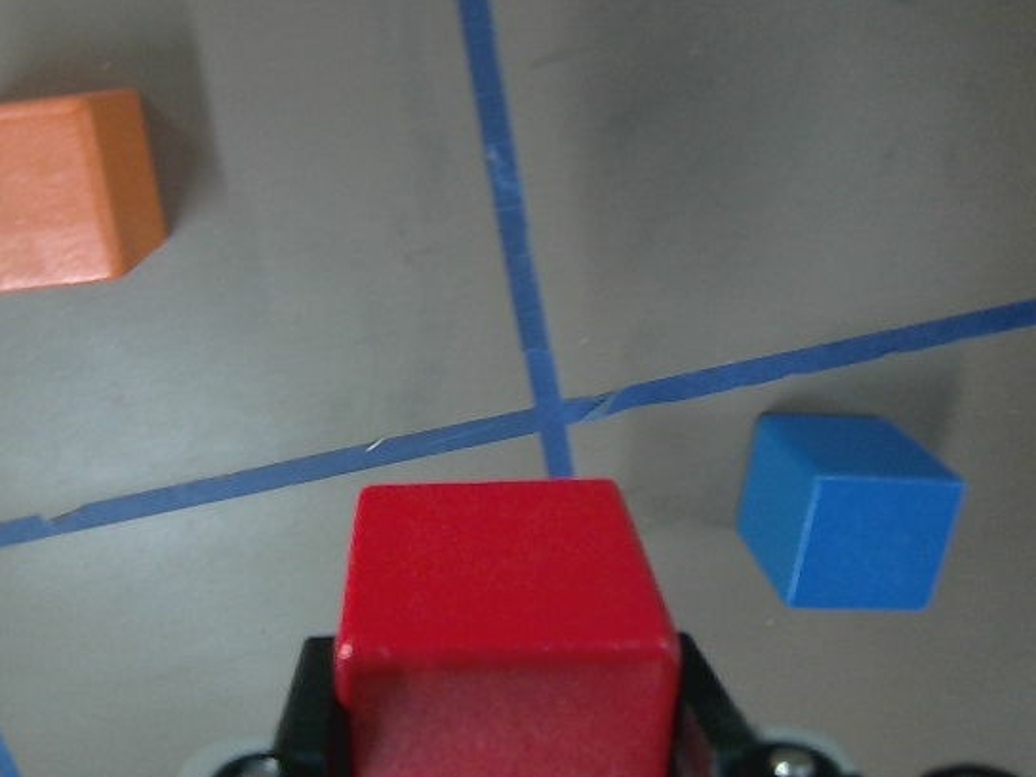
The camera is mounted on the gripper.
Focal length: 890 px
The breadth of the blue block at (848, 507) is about 2.7 inches.
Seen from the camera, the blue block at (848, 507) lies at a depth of 10.8 inches.
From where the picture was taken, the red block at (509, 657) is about 4.8 inches away.
